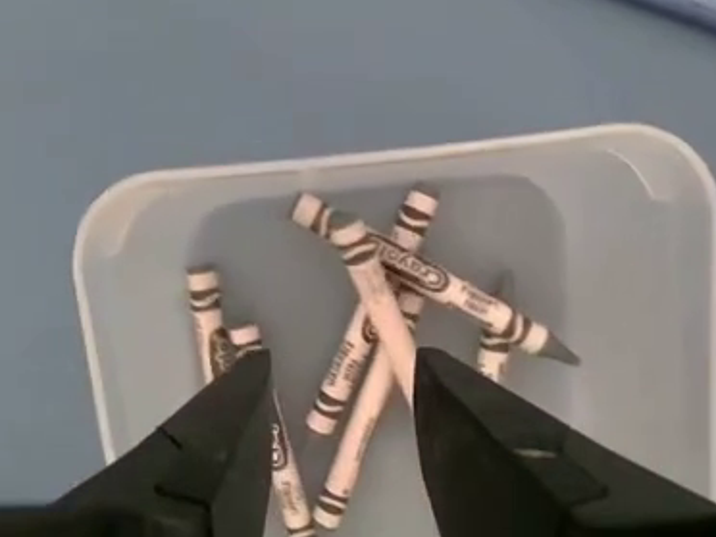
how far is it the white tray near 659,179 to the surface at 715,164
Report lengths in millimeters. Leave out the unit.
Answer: 16
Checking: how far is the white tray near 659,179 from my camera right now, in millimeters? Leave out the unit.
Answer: 190
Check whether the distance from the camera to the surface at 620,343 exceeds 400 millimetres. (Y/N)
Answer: N.
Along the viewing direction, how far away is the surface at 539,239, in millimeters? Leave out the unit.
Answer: 193
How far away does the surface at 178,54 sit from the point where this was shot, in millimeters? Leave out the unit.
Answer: 179
